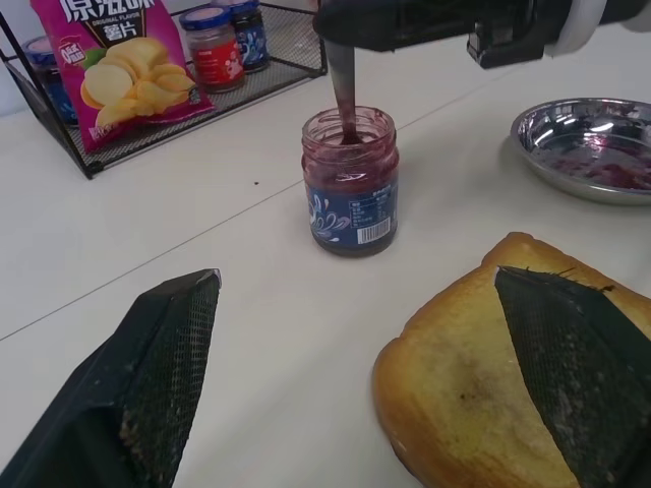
Q1. hey which is further back, the point at x=95, y=290 or the point at x=356, y=202
A1. point at x=95, y=290

Q2. Check whether the distance from the camera to the point at x=131, y=264 is below 20 cm. Return a boolean.
A2. False

Q3. Which sits in front relative to the camera, the point at x=143, y=146 or the point at x=563, y=235?
A3. point at x=563, y=235

Q4. Please tell me the depth of the point at x=407, y=21 as seen from the camera. [cm] Roughly is fine.
A4. 19

Q5. i need the depth for the point at x=405, y=473
[cm] Roughly is fine.
A5. 17

Q6. Measure how far the point at x=131, y=264 and the point at x=563, y=235 are from each other. [cm] Roughly is fine.
A6. 29

Q7. What distance is there between the point at x=407, y=21 and the point at x=356, y=202, in cm? Roughly is fine.
A7. 9

